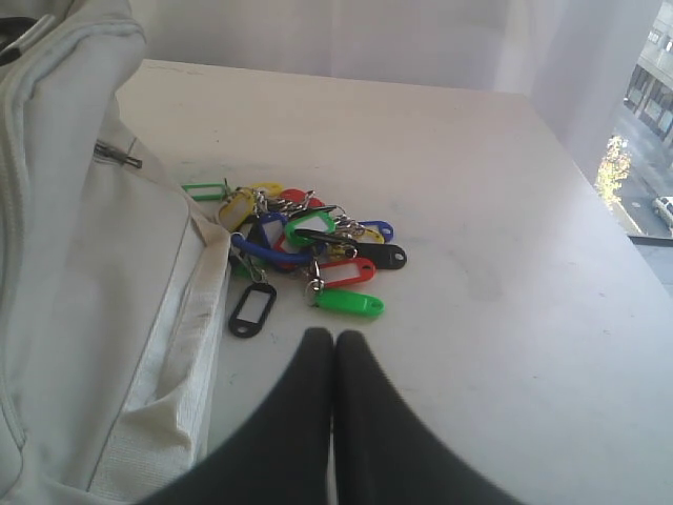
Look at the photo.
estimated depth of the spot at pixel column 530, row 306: 37.0 centimetres
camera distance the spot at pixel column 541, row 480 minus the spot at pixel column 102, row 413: 3.8 centimetres
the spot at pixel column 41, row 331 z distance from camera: 21.0 centimetres
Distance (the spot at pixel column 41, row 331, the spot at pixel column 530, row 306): 30.2 centimetres
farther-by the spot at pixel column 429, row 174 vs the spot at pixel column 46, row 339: 28.9 centimetres
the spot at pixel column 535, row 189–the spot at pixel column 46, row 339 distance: 42.9 centimetres
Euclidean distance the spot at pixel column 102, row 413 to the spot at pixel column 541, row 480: 21.5 centimetres
